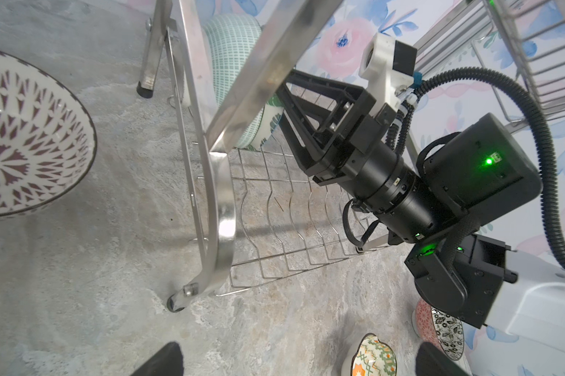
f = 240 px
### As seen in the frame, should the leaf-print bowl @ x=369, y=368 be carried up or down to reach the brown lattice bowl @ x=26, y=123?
up

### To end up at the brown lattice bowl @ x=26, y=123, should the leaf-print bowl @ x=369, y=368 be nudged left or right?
left

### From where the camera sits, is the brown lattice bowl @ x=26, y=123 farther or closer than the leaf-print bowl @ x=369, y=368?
closer

